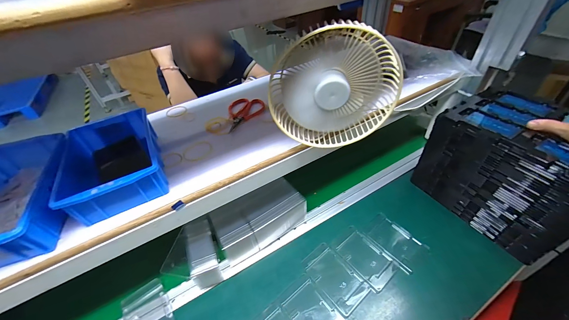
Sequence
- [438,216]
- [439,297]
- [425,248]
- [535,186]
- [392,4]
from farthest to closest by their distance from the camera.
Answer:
1. [392,4]
2. [438,216]
3. [425,248]
4. [439,297]
5. [535,186]

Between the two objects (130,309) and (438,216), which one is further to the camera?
(438,216)

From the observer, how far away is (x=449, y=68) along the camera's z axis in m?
0.57

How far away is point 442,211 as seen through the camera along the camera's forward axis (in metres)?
0.59

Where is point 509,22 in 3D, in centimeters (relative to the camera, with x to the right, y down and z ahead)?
(47.3, -28.8, 50.4)

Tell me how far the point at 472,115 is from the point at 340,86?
345mm

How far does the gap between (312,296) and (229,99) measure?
18.57 inches

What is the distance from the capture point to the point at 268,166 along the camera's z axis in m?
0.44

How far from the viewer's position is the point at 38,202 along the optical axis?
0.32 m

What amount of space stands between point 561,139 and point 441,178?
0.660ft

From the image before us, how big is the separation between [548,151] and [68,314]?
1.08 m

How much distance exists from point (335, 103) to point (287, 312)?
38.7 centimetres

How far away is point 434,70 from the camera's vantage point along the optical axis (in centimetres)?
57.8

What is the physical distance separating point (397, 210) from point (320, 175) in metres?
0.42

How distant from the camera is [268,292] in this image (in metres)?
0.48

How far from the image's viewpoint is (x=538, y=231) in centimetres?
43.5

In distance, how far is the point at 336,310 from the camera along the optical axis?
0.44m

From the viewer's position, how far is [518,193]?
0.44 m

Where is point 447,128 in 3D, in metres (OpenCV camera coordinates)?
(0.343, -0.067, 0.504)

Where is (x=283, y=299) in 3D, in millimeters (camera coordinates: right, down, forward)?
(-2, 268, 463)

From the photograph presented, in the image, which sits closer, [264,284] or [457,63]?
[264,284]

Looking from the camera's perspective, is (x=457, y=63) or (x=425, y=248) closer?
(x=425, y=248)

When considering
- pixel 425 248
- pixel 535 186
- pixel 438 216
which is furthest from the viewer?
pixel 438 216
